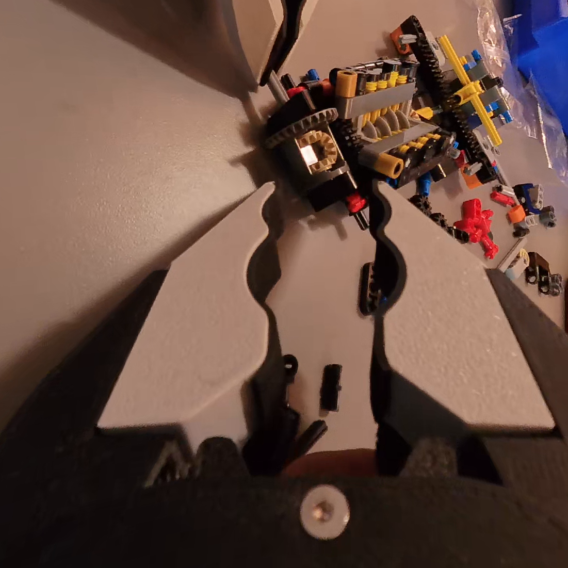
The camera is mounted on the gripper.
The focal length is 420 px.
Please estimate how far point (69, 6) lies from point (231, 148). Answer in inches.
2.4 in
What's the distance from my viewpoint to point (281, 566)? Answer in inches.
2.0 in
Taking depth into account, what's the distance between point (281, 566) and point (444, 304)? Answer in inches.
2.1 in
What's the distance to point (8, 146) from the camera position? Answer in inches.
4.3 in
What is the distance between the camera and point (25, 12)? Answer in inches.
4.4 in
From this vantage point, how far off is point (69, 6)? Answer in inches.
4.7 in
What depth would a depth sensor at the camera report for point (444, 304)? Answer in inches.
3.2 in
